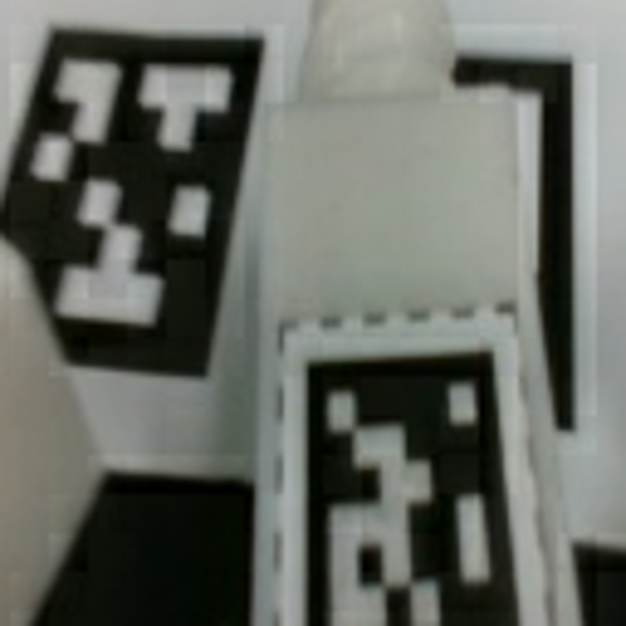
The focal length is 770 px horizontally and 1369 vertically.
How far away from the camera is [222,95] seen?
6.17 inches

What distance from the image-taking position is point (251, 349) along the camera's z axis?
0.134 meters

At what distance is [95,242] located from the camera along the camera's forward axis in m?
0.147

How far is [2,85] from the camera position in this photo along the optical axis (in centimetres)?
16.7

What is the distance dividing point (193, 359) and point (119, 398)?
13 mm

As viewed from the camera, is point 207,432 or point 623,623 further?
point 207,432

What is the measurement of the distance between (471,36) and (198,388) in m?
0.067

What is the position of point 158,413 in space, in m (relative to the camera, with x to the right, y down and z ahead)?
(-0.026, 0.009, 0.132)

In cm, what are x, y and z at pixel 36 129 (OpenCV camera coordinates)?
(-5.5, -2.1, 16.0)

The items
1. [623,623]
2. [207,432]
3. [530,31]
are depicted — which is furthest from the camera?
[530,31]

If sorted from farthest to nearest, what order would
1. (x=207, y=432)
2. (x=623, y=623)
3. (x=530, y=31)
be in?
(x=530, y=31), (x=207, y=432), (x=623, y=623)

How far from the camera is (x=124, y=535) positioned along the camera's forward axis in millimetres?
125

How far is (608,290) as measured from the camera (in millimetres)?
127

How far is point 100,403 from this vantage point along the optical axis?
13.4 cm

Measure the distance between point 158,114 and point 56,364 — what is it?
0.050 meters

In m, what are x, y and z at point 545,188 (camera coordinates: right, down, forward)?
(0.042, -0.013, 0.137)

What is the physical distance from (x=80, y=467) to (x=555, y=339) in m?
0.077

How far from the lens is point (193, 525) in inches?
4.87

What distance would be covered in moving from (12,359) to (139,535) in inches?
1.05

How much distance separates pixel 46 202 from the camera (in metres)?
0.153

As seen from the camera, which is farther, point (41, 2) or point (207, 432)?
point (41, 2)

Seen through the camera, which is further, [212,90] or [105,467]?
[212,90]

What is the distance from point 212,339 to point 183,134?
0.030m
